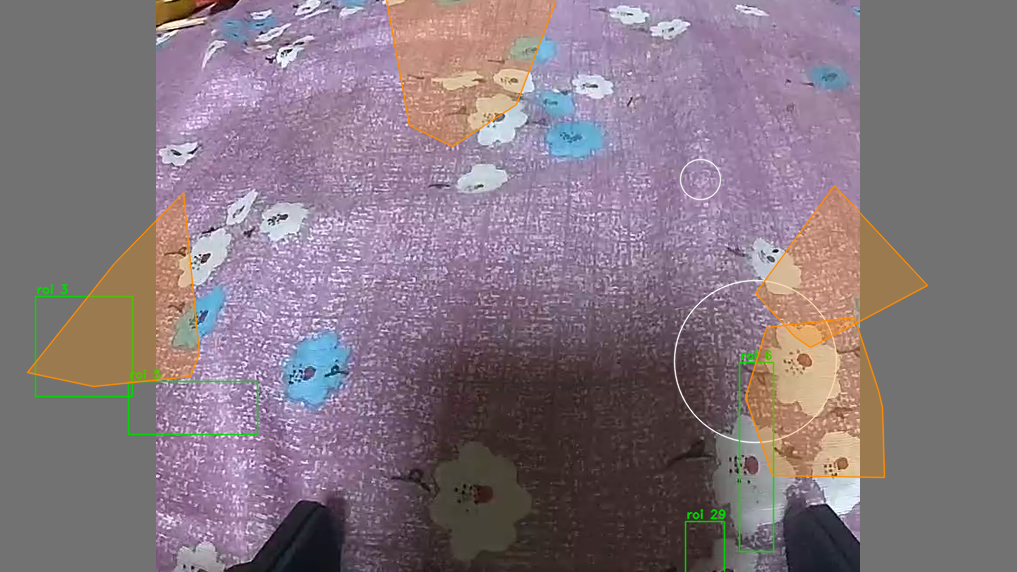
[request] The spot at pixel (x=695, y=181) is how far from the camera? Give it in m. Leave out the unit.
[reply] 0.176
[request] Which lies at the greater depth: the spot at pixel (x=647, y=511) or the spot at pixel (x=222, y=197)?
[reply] spot at pixel (x=222, y=197)
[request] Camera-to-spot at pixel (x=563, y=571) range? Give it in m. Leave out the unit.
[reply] 0.101
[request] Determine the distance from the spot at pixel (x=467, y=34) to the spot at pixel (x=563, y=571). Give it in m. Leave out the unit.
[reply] 0.258
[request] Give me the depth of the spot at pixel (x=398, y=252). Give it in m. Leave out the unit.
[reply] 0.166
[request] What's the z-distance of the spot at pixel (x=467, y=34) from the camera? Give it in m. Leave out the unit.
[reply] 0.267
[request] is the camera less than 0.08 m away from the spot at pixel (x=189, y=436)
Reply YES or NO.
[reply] NO
